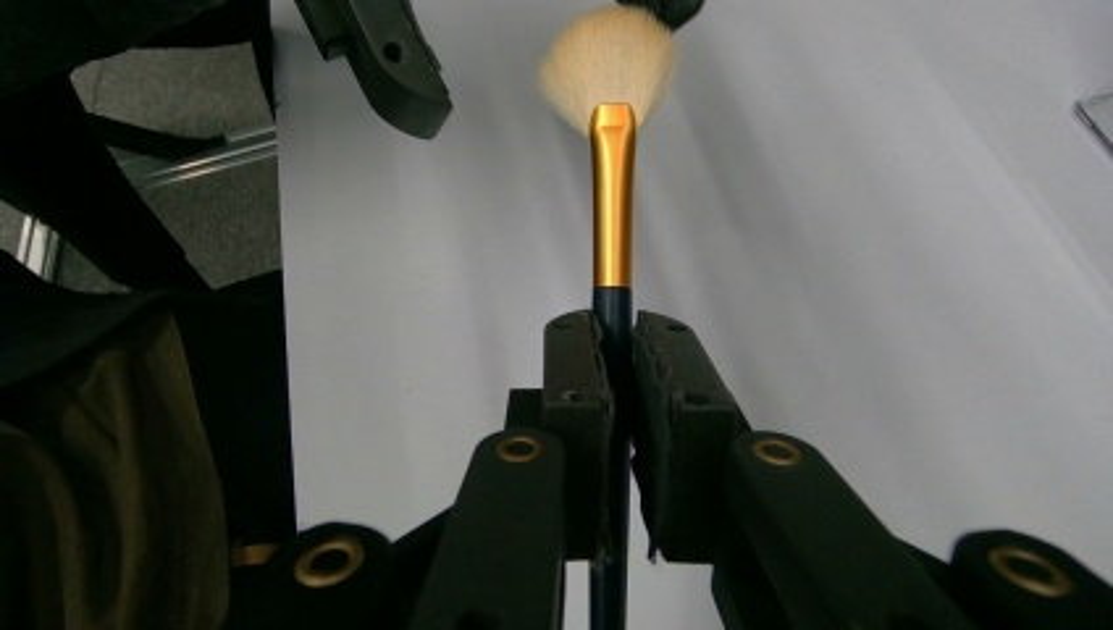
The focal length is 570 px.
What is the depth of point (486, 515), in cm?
5.7
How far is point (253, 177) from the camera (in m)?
1.101
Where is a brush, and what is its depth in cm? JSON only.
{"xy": [605, 72], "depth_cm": 8.7}
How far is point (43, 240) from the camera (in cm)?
105.8
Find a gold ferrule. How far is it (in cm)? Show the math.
Position in the image: (612, 116)
Endpoints: (612, 103), (612, 284)
Apparent span = 284 − 103 = 181 px
Actual span ≈ 2.7 cm
Distance from the camera = focal length × actual span ÷ apparent span = 570 × 2.7 ÷ 181 = 8.5 cm
